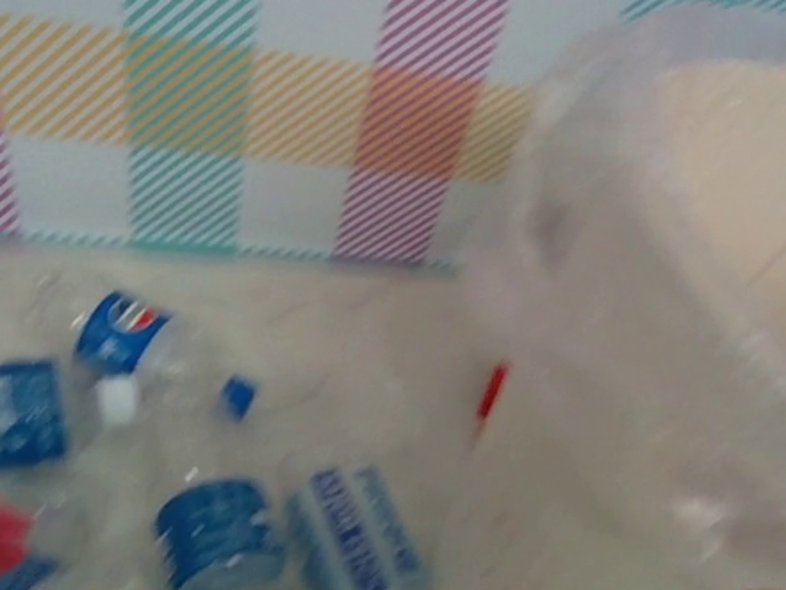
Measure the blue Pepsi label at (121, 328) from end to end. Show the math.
True size ≈ 5.2 cm
Edge pixels: (94, 368), (141, 301)
Size in pixels = √((141 - 94)² + (368 - 301)²) = 82 px
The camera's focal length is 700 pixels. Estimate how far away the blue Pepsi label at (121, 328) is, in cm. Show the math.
Depth = focal length · true size / size in pixels = 700 · 5.2 / 82 = 44.4 cm
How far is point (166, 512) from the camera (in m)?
0.369
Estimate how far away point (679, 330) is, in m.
0.169
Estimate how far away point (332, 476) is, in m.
0.400
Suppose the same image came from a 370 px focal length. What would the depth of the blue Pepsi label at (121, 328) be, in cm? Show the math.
Depth = focal length · true size / size in pixels = 370 · 5.2 / 82 = 23.5 cm
